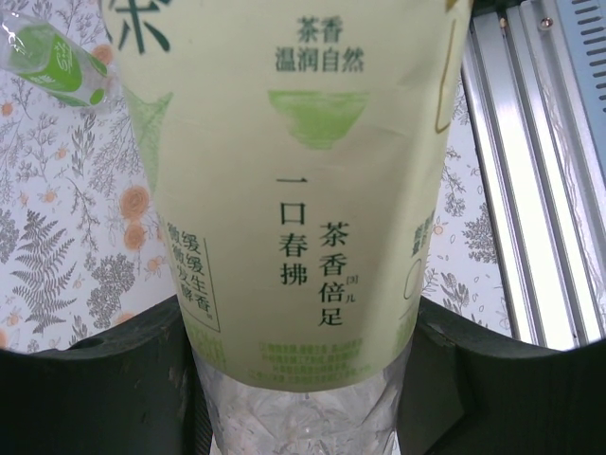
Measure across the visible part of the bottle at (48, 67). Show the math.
True span ~ 5.9 cm
Endpoints: (38, 86), (65, 37)
Span in pixels = sqrt((65 - 38)**2 + (86 - 37)**2) = 56 px
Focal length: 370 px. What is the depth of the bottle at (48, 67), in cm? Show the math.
Depth = focal length * true span / span in pixels = 370 * 5.9 / 56 = 39.0 cm
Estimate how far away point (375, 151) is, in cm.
5.4
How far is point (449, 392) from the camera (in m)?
0.075
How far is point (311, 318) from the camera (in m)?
0.067
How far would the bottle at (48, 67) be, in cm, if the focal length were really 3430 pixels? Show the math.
Depth = focal length * true span / span in pixels = 3430 * 5.9 / 56 = 361.4 cm
